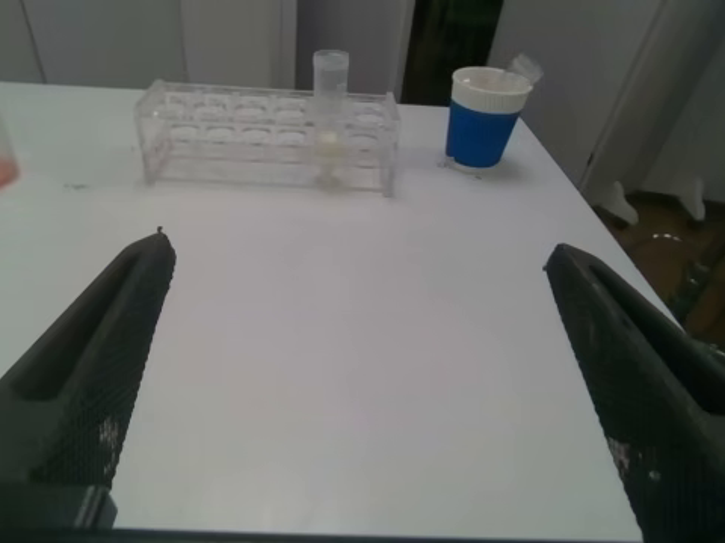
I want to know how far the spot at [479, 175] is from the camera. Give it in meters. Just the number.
0.529
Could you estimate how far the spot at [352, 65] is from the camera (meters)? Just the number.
1.227
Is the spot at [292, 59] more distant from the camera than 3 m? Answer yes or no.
no
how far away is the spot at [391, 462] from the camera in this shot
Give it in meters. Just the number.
0.269
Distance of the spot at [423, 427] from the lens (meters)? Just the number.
0.288
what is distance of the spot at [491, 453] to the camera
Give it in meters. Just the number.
0.281
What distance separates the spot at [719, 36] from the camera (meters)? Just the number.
1.630
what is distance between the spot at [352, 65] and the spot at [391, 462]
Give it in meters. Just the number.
1.141
